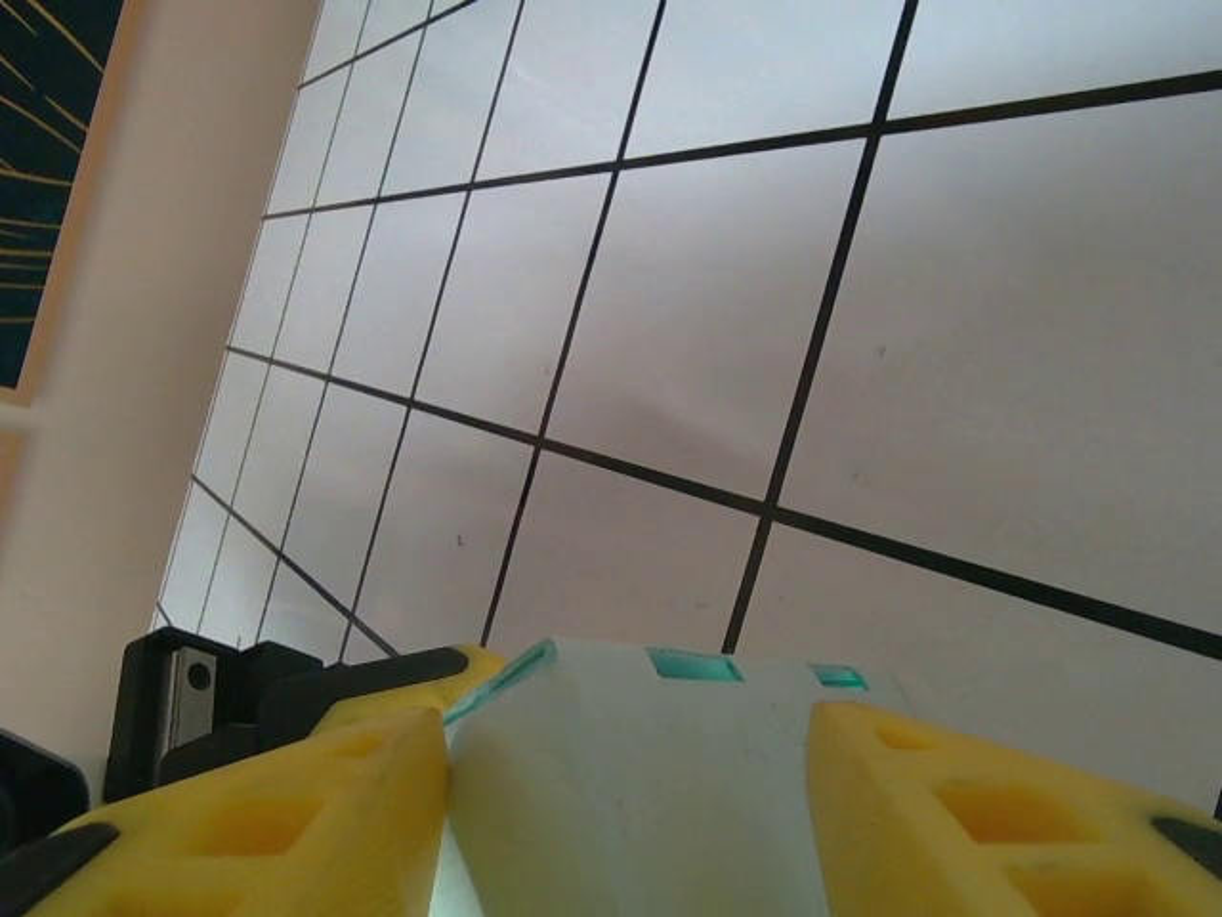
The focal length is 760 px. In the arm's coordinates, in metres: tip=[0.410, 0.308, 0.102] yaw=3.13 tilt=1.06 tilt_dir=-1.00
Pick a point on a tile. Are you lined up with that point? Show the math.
Tile: pixel (715, 253)
Spot straight below the gripper: (627, 745)
Gap right in the image ≈ -0.041 m, after correcting for the viewing angle (in raw pixels, the point is right of the landing spot)
Gap up in the image ≈ 0.135 m
Image right, in the arm's axes = (cos(yaw), sin(yaw)) = (cos(3.13), sin(3.13)) = (-1.000, 0.012)
Image up, in the arm's axes = (-sin(yaw), cos(yaw)) = (-0.012, -1.000)
Move = gap right × image right + gap up × image up = -0.041 × (-1.000, 0.012) + 0.135 × (-0.012, -1.000) = (0.039, -0.135) m
Target = tip + move = (0.410, 0.308) + (0.039, -0.135) = (0.449, 0.173) m
Length of the move = √(0.039² + (-0.135)²) = 0.141 m
Lined up (within 0.02 m)? 0.141 ≥ 0.02, so no
